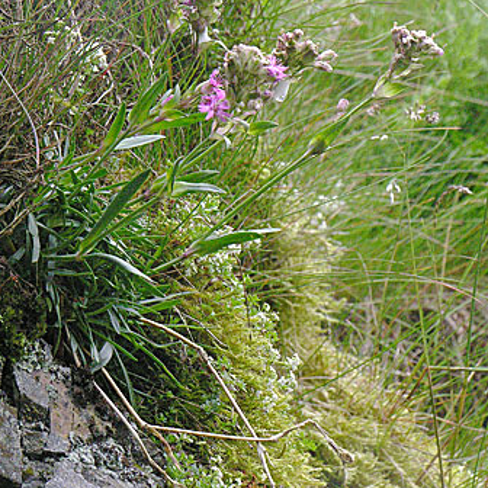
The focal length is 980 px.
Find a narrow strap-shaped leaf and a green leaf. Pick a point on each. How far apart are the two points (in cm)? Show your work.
Narrow strap-shaped leaf: pixel (112, 212), depth ~ 45.5 cm
Green leaf: pixel (228, 240), depth ~ 46.9 cm
Gap in the image plane ~ 5.6 cm
Depth gap = 46.9 - 45.5 = 1.4 cm
Distance = sqrt(gap in the image plane**2 + depth gap**2) = sqrt(5.6**2 + 1.4**2) = 5.8 cm
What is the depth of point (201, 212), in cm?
56.3
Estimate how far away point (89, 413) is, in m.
0.487
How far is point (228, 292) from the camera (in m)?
0.580
